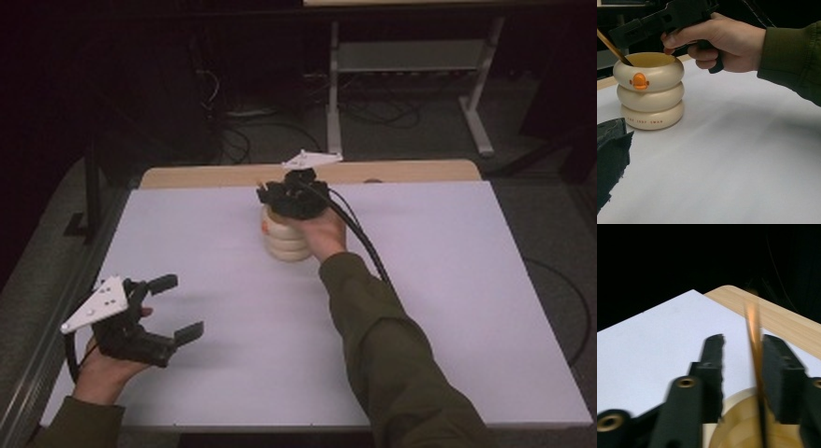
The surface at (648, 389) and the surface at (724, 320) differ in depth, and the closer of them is the surface at (648, 389).
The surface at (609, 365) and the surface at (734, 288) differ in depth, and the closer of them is the surface at (609, 365).
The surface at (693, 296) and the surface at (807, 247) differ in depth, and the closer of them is the surface at (693, 296).
